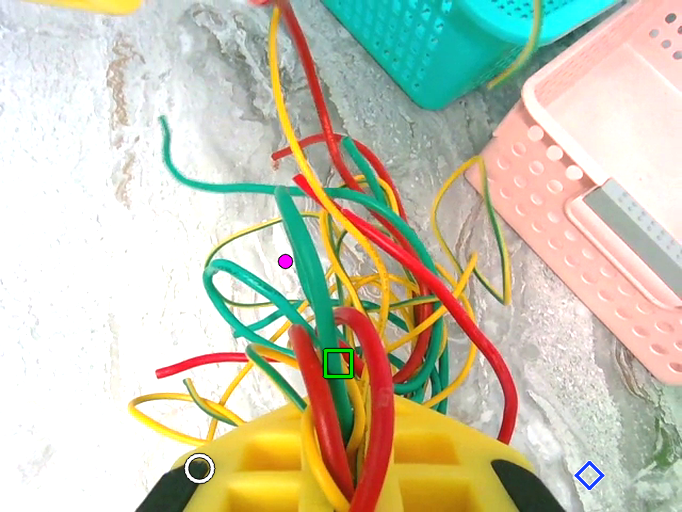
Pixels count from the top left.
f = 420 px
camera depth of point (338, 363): 0.075 m.
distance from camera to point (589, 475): 0.235 m.
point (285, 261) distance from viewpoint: 0.236 m.
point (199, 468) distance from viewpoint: 0.062 m.
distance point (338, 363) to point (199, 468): 0.027 m.
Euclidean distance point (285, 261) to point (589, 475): 0.212 m.
